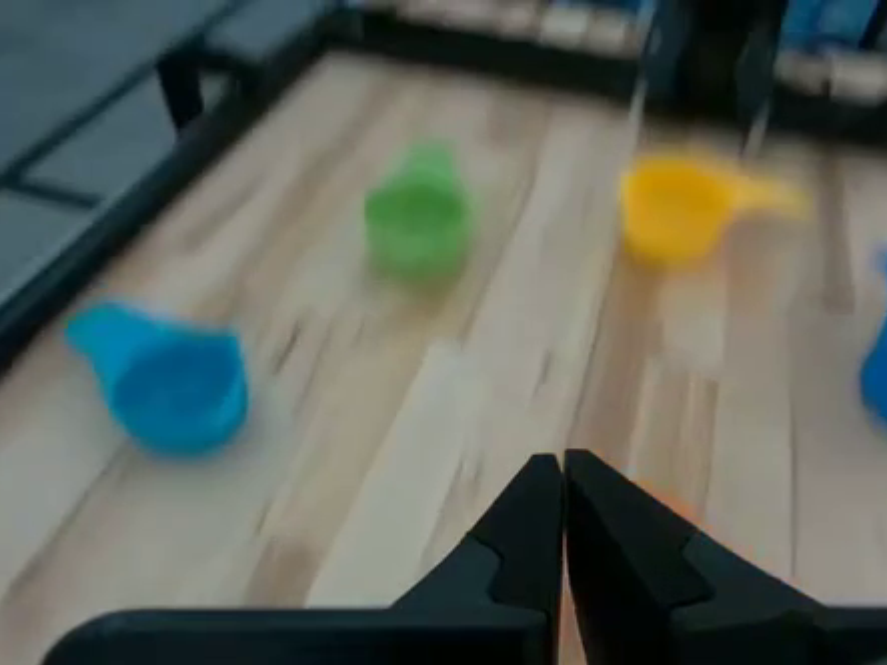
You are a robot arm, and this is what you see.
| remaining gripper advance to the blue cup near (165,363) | 229mm |
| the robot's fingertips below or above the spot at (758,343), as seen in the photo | Below |
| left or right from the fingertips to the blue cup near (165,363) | Left |
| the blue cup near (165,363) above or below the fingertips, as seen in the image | Above |
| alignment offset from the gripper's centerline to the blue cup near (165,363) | Left: 190mm, down: 61mm |
